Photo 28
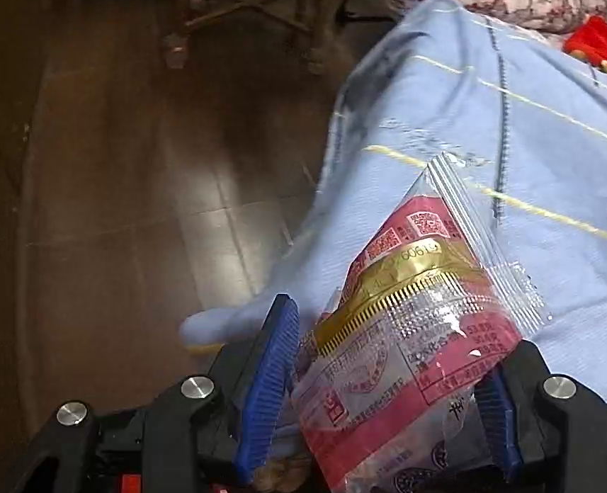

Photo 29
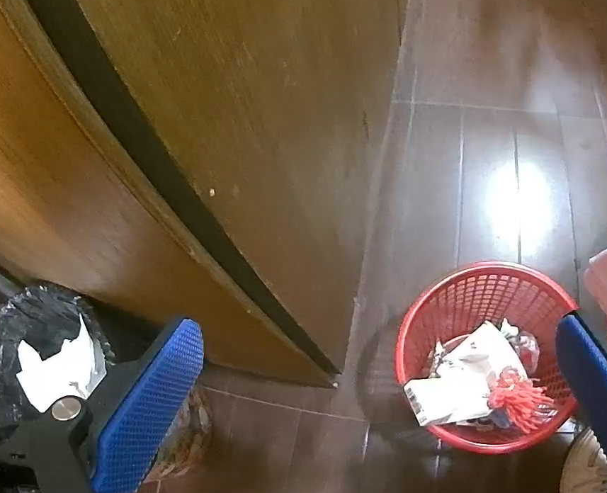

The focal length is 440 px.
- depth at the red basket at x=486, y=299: 50.0 cm
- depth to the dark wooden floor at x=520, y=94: 76.1 cm
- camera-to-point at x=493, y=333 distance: 44.6 cm
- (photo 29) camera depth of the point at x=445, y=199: 69.9 cm
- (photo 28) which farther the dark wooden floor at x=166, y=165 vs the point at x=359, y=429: The dark wooden floor at x=166, y=165
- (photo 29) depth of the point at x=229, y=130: 19.8 cm
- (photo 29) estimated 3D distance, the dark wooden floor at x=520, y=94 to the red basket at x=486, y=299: 50.2 cm
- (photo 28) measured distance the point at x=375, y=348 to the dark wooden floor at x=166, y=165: 90.6 cm
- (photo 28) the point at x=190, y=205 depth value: 87.1 cm
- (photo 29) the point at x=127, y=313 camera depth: 42.4 cm
